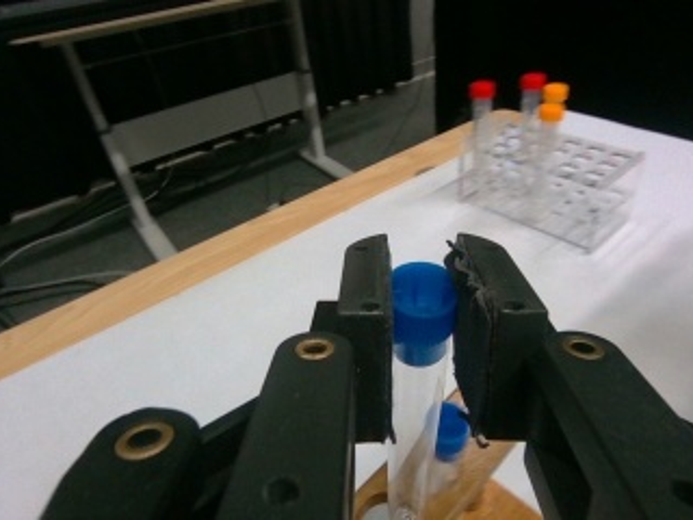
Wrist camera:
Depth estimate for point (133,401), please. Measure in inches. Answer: Around 13.9 inches
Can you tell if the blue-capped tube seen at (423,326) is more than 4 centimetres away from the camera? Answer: Yes
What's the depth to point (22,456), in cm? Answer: Around 32.8 centimetres
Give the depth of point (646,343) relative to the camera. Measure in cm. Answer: Around 33.0 centimetres
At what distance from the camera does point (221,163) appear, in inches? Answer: Around 86.4 inches
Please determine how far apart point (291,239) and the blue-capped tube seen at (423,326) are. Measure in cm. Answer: Around 41.5 centimetres
